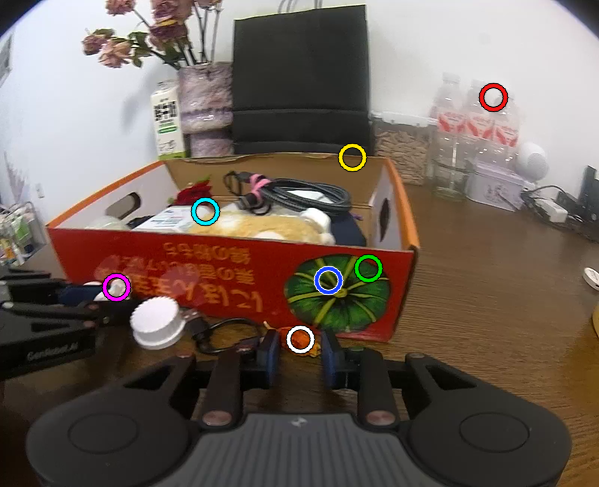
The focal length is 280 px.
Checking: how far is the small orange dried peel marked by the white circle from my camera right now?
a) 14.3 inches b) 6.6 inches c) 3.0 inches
b)
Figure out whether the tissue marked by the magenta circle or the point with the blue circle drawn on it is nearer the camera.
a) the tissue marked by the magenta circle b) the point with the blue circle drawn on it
b)
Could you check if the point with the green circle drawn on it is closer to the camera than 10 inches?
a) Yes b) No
a)
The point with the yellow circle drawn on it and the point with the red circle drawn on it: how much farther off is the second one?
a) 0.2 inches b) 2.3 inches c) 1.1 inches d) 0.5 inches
b)
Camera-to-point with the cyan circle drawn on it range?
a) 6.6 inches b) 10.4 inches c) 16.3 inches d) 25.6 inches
b)
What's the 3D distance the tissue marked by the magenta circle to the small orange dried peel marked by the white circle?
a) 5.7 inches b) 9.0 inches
a)
